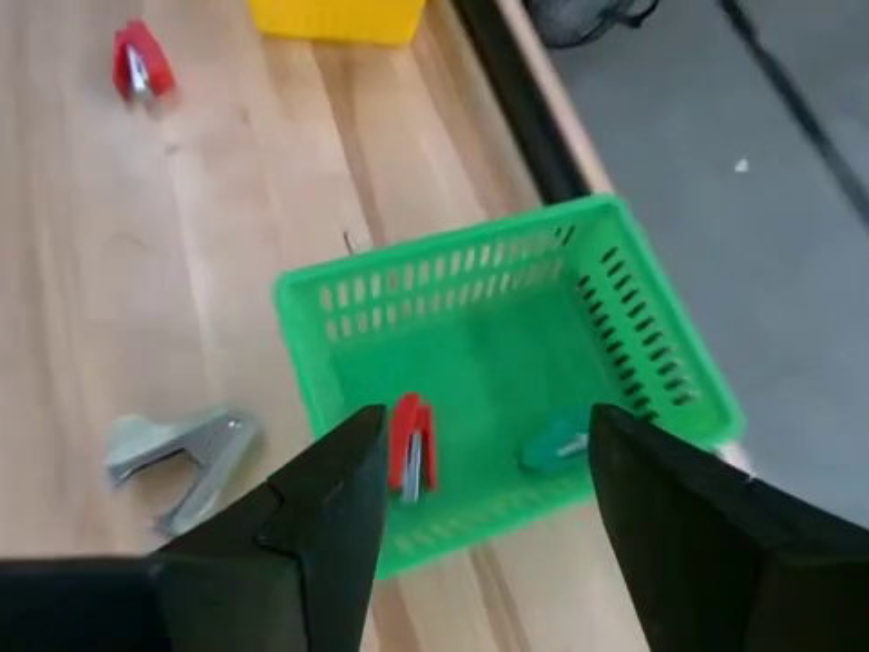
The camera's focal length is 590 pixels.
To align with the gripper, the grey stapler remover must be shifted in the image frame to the right.
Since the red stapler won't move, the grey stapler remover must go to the right in the image to meet it.
